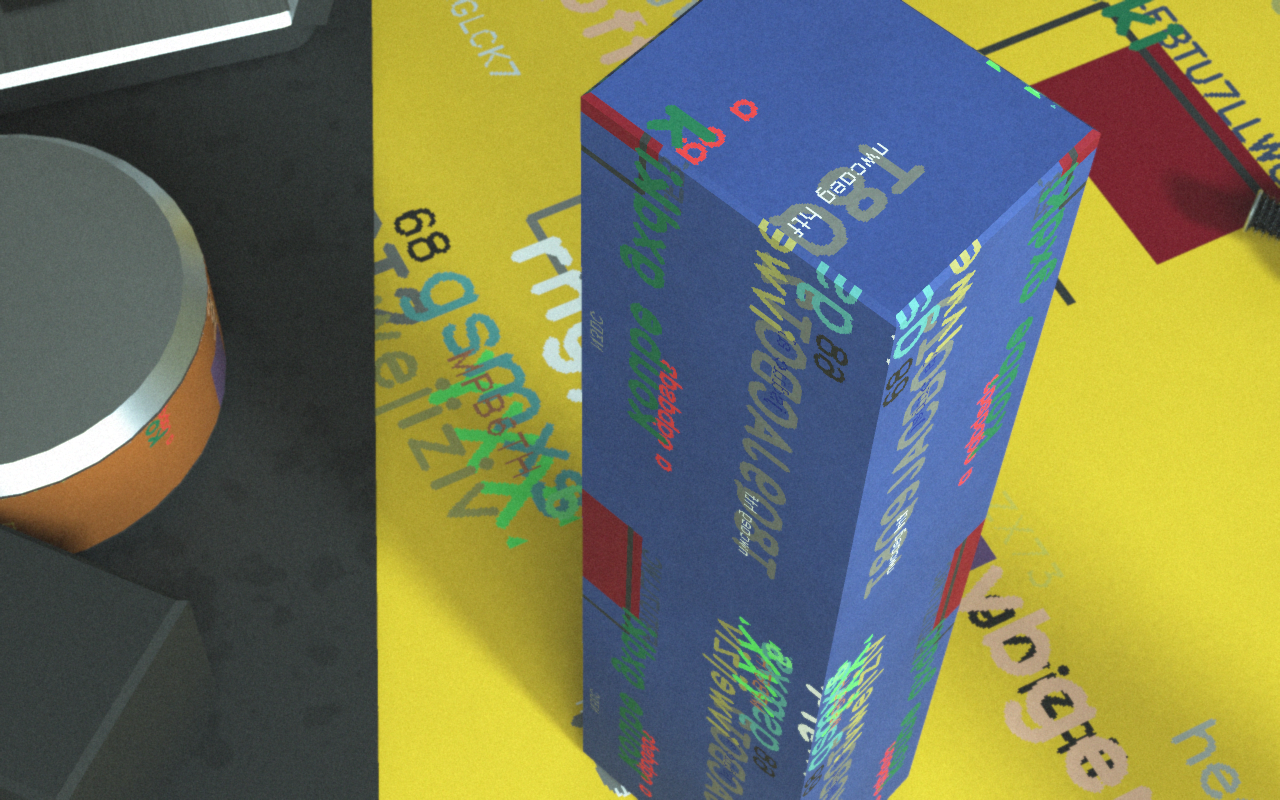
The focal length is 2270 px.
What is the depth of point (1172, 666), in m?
0.433
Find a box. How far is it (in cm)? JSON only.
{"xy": [799, 382], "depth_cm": 27.0}
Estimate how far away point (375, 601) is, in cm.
43.5
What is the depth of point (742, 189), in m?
0.255
